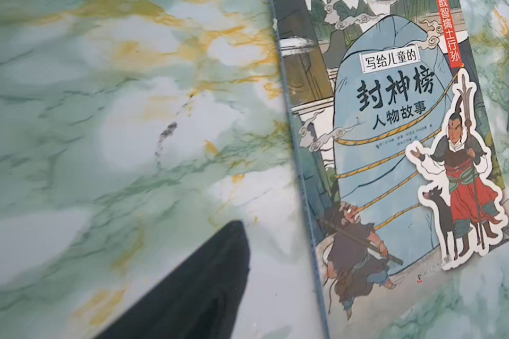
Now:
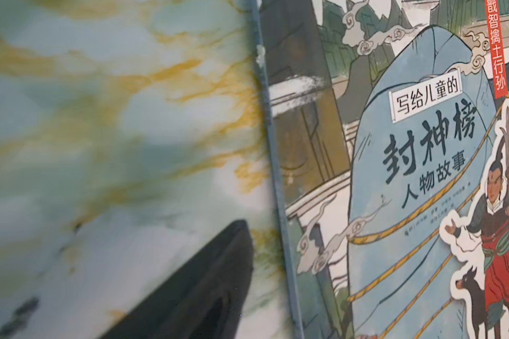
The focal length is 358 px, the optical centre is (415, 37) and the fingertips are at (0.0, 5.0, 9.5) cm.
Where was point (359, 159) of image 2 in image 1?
[339, 91]
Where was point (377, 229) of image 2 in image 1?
[354, 138]
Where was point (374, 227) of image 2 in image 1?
[352, 136]
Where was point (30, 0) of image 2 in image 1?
out of view
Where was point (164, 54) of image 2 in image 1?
[227, 22]
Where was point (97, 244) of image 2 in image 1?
[199, 106]
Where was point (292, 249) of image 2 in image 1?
[296, 132]
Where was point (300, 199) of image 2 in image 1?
[300, 105]
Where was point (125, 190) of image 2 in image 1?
[211, 83]
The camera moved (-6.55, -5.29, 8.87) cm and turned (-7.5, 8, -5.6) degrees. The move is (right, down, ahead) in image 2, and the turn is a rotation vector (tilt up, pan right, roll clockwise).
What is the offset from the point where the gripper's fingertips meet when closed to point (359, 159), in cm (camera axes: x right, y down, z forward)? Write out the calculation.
In image 1: (339, 91)
Lens distortion: small
Corrected for the turn = (339, 91) rotated by (7.5, -8, 5.6) degrees = (283, 35)
Disparity in y = 35 - 159 = -124 px
Pixels from centre = 35 - 37 = -2 px
Depth = (focal length · move down - pixels from centre · move ahead) / disparity = (358 · (-5.29) - (-2) · 8.87) / (-124) = (-1893.82 - (-17.74)) / (-124) = -1876.08 / (-124) = 15.1 cm
Right of the camera ≈ -2.3 cm
Down from the camera ≈ 4.8 cm
Offset = (right, down, depth) - fingertips = (-2.3, 4.8, 15.1) - (0.0, 5.0, 9.5) = (-2.3, -0.2, 5.6) cm
Would the fingertips close on that exact spot? no
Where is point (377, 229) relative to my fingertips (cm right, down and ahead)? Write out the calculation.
In image 1: (354, 138)
Lens distortion: small
Corrected for the turn = (354, 138) rotated by (7.5, -8, 5.6) degrees = (296, 83)
Disparity in y = 83 - 229 = -146 px
Pixels from centre = 83 - 37 = 46 px
Depth = (focal length · move down - pixels from centre · move ahead) / disparity = (358 · (-5.29) - 46 · 8.87) / (-146) = (-1893.82 - 408.02) / (-146) = -2301.84 / (-146) = 15.8 cm
Right of the camera ≈ -1.7 cm
Down from the camera ≈ 8.0 cm
Offset = (right, down, depth) - fingertips = (-1.7, 8.0, 15.8) - (0.0, 5.0, 9.5) = (-1.7, 3.0, 6.3) cm
Would the fingertips close on that exact spot? no
